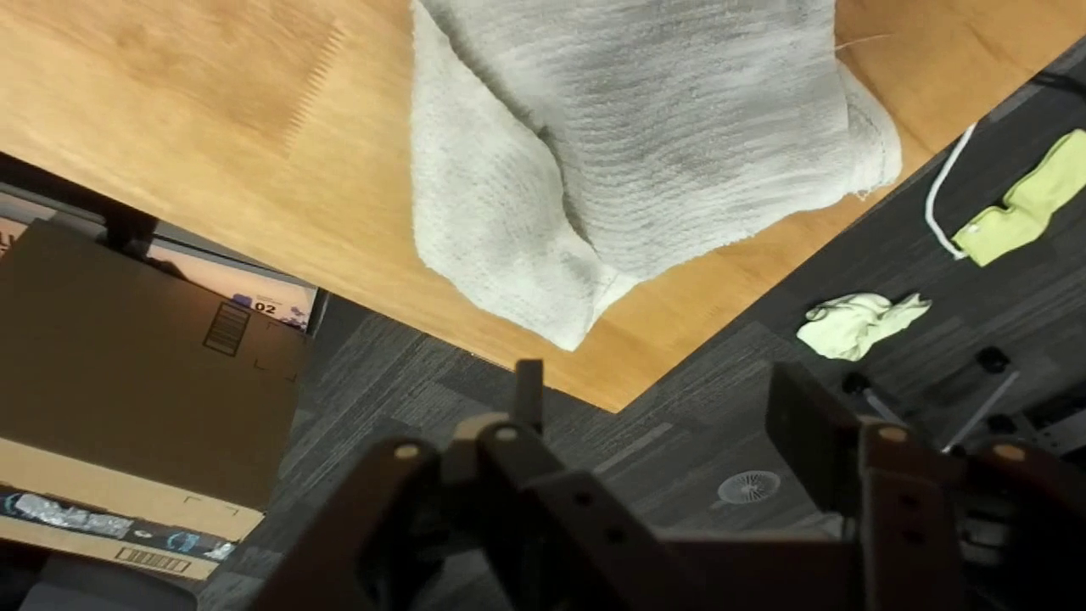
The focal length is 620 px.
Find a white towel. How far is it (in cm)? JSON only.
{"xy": [635, 126], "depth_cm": 25.5}
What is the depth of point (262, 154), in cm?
30.5
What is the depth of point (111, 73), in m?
0.275
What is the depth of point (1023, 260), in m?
1.595
